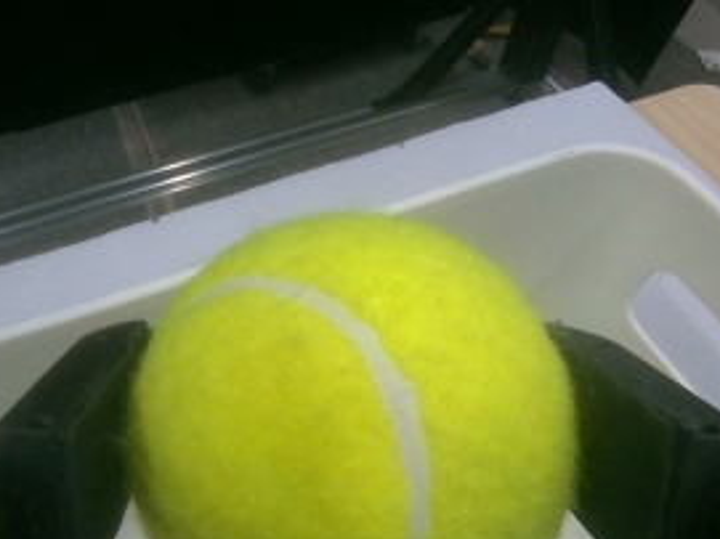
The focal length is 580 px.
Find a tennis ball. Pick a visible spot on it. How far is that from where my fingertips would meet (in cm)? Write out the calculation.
Where the fingertips would meet: pixel (331, 352), depth ≈ 11.2 cm
Tennis ball: pixel (352, 444), depth ≈ 6.9 cm
Ahead = object depth - fingertip depth = 6.9 - 11.2 = -4.3 cm
Right of the fingertips ≈ -0.1 cm
Down from the fingertips ≈ 0.9 cm
Distance = √(ahead² + right² + down²) = √((-4.3)² + (-0.1)² + 0.9²) = 4.4 cm
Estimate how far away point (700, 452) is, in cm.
6.7
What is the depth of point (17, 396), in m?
0.130
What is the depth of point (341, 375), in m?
0.070
